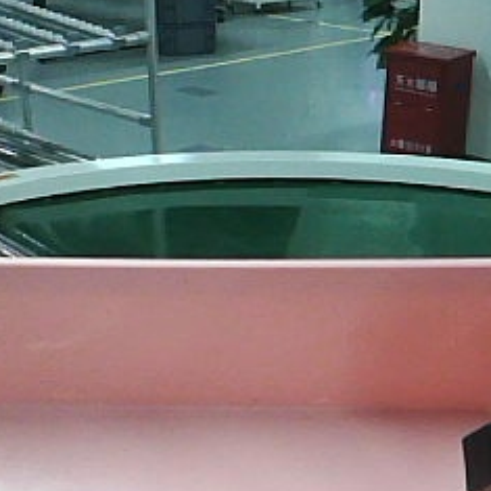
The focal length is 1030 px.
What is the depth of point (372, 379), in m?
0.498
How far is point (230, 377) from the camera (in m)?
0.496
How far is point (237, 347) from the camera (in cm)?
47.8
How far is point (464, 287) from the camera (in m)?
0.450
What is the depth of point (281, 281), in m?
0.444
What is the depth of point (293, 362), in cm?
48.7
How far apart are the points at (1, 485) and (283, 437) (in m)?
0.135
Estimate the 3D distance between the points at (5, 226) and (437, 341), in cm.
127.7
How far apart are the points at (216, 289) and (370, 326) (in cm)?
7.5
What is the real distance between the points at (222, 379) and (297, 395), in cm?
3.8
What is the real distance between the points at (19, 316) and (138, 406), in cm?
8.1
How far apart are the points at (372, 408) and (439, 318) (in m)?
0.067
